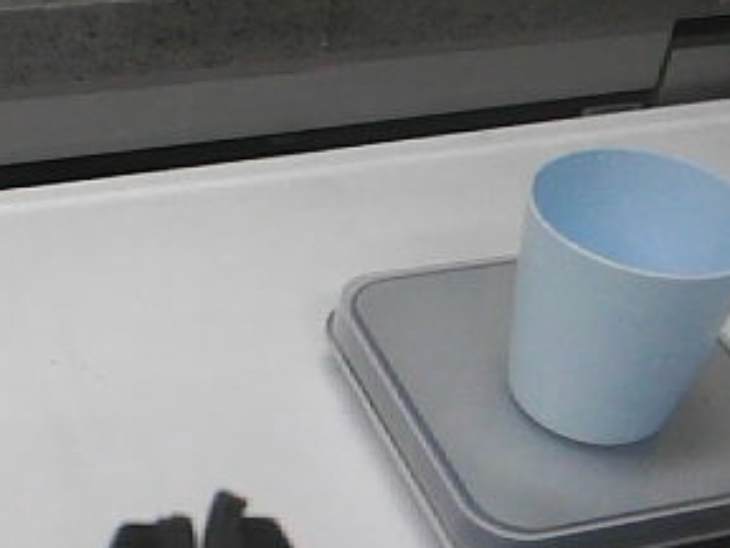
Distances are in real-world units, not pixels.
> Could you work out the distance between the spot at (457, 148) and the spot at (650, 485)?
The distance is about 28.5 centimeters.
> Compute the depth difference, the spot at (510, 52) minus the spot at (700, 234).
The spot at (510, 52) is farther by 24.4 centimeters.
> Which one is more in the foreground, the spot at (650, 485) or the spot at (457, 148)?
It looks like the spot at (650, 485) is nearer.
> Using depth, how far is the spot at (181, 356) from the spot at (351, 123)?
Roughly 20.6 centimeters.
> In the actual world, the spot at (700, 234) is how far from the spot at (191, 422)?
My estimate is 19.7 centimeters.
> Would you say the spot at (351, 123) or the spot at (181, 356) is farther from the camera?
The spot at (351, 123) lies farther out.
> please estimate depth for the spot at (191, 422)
Approximately 48.2 centimeters.
